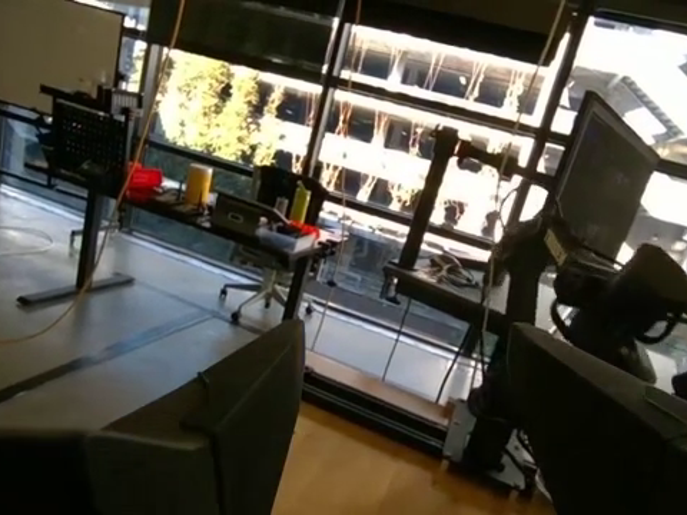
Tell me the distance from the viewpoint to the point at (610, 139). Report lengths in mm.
970 millimeters

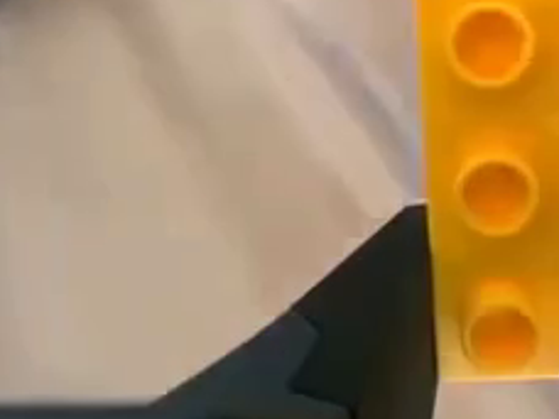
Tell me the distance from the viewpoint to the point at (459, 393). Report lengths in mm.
296 millimeters

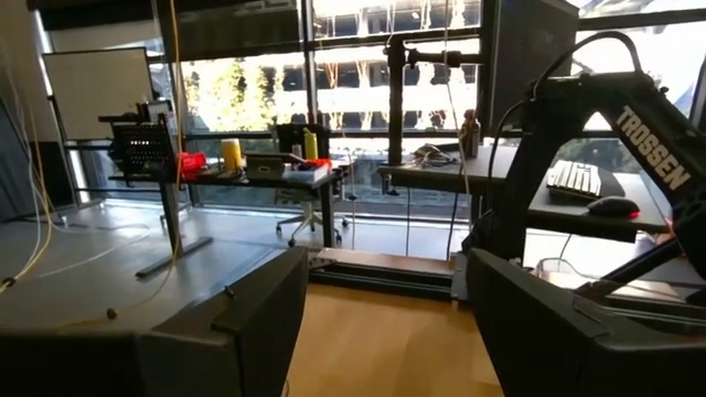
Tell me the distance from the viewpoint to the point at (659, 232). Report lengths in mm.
826 millimeters

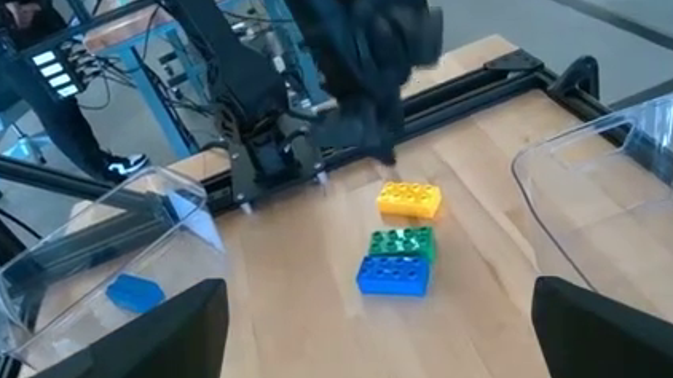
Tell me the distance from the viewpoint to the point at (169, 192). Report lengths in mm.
634 millimeters

